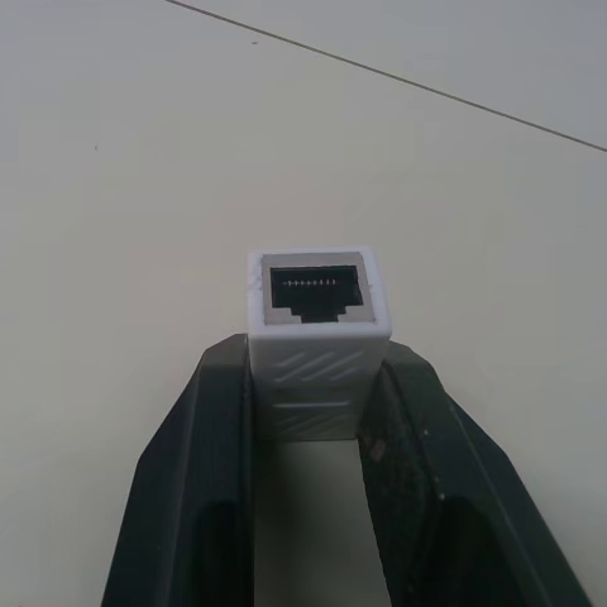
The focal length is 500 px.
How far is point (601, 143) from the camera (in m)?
0.15
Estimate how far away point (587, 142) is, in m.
0.15
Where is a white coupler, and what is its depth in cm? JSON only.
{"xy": [316, 331], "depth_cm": 7.2}
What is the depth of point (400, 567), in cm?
6.7
